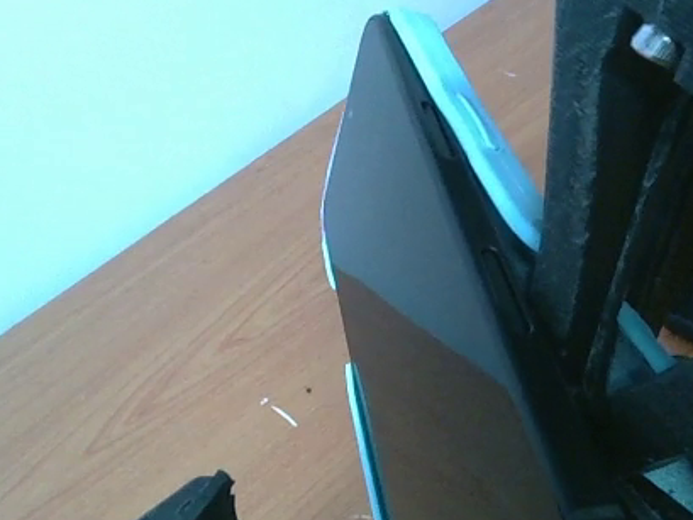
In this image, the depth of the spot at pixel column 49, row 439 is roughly 43 centimetres.
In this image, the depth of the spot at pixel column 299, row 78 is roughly 58 centimetres.
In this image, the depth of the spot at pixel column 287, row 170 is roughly 55 centimetres.
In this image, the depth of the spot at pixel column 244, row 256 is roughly 48 centimetres.
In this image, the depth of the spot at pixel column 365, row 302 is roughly 16 centimetres.
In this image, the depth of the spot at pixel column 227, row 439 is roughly 36 centimetres.
